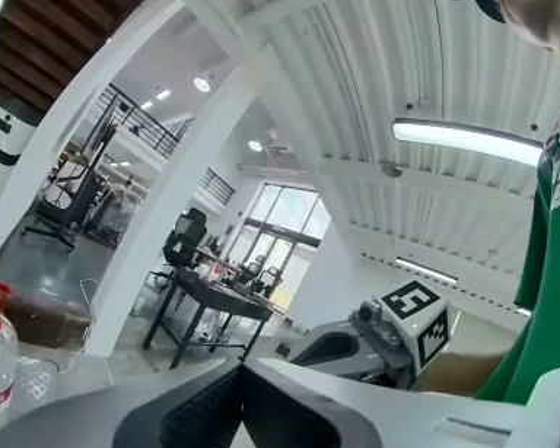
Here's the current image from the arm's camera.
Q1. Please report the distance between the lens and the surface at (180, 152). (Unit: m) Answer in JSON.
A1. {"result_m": 1.46}

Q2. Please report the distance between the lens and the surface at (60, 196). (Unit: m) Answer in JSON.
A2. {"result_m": 2.19}

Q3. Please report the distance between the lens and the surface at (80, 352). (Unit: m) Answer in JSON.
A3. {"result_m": 0.97}

